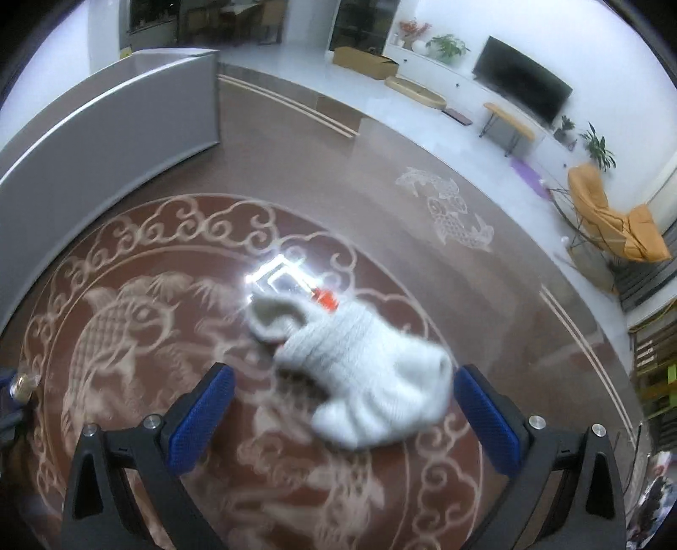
Check which of the point at column 270, row 290 and the point at column 493, row 229 is farther from the camera. the point at column 493, row 229
Give the range difference of the point at column 427, row 125 relative to the point at column 511, row 327. (in m) 1.375 m
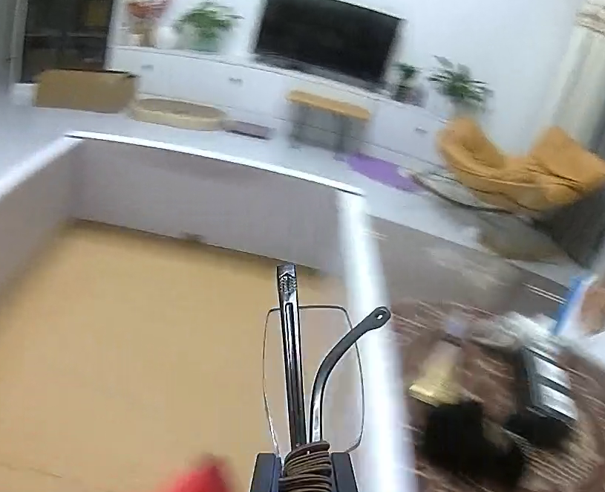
Check which of the point at column 576, row 88 and the point at column 23, row 447 is farther from the camera. the point at column 576, row 88
Give the range difference of the point at column 174, row 120 relative to the point at column 178, row 316. (in m) 2.203 m
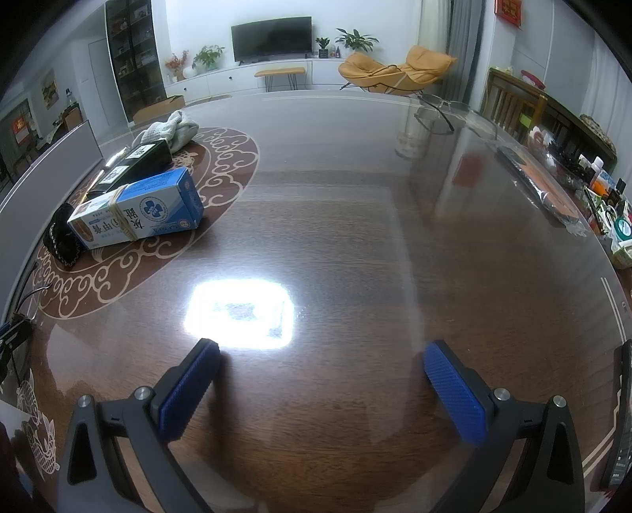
Check which of the point at column 230, row 301 and the point at column 345, row 242 is farther from the camera. the point at column 345, row 242
Give the range difference of the point at column 486, row 220 relative to the point at column 451, row 438. (in m) 0.086 m
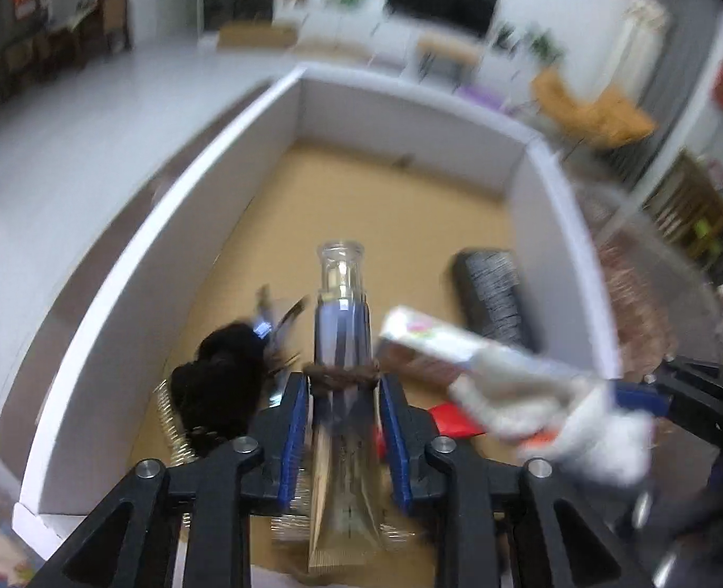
Check which of the point at column 317, row 55 and the point at column 337, row 164 is farther from the camera. the point at column 317, row 55
Give the range difference of the point at column 526, row 227 relative to the point at column 325, row 511. (in m) 0.243 m
